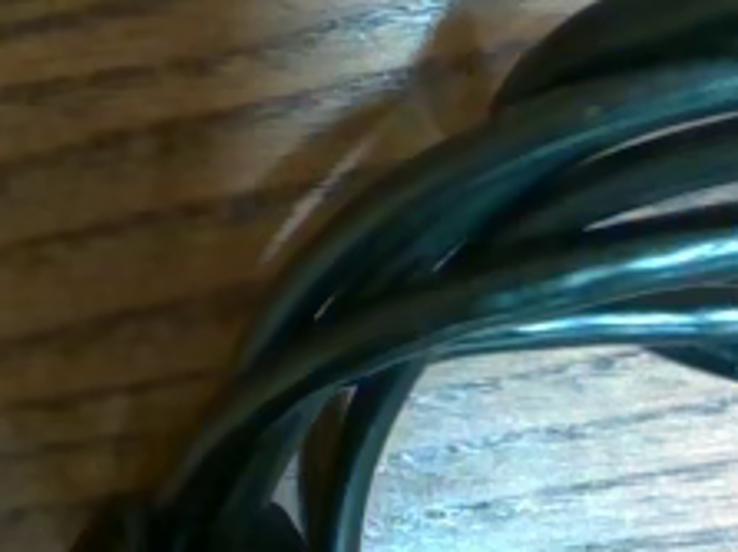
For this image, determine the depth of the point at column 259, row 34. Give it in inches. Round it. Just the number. 3
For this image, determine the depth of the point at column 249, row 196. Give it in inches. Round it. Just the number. 3
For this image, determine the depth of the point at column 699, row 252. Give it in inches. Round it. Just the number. 3
